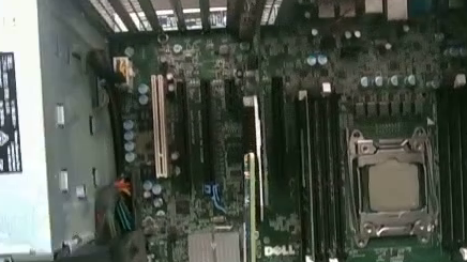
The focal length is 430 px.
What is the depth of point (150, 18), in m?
0.330
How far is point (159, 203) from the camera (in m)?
0.368
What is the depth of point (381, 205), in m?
0.365
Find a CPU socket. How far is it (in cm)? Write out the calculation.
Pixel: (393, 189)
Edge pixels: (391, 138), (394, 235)
Span in the image = sqrt((394 - 391)^2 + (235 - 138)^2) = 97 px
True span: about 8.5 cm
Distance from the camera = focal length * true span / span in the image = 430 * 8.5 / 97 = 37.7 cm
